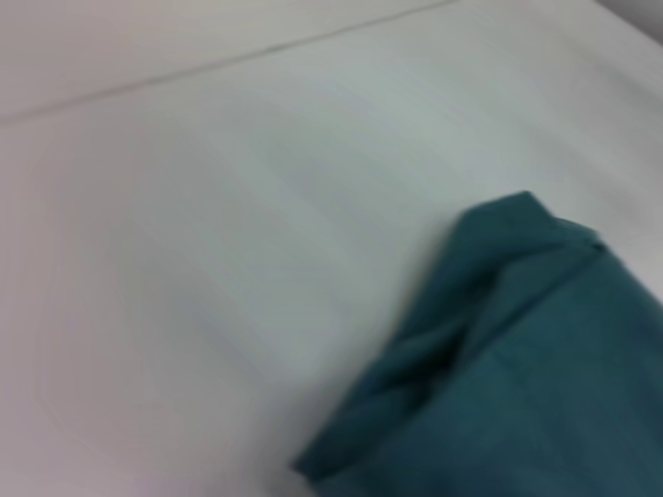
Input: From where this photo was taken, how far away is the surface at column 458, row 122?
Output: ~498 mm
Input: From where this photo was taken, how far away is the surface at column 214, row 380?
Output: ~287 mm
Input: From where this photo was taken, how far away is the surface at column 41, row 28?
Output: ~423 mm
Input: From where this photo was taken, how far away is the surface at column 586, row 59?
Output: ~654 mm
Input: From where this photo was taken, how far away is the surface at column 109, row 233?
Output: ~325 mm
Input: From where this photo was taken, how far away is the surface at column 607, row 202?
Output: ~485 mm
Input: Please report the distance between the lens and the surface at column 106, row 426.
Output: ~259 mm
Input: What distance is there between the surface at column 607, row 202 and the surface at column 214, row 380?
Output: ~345 mm
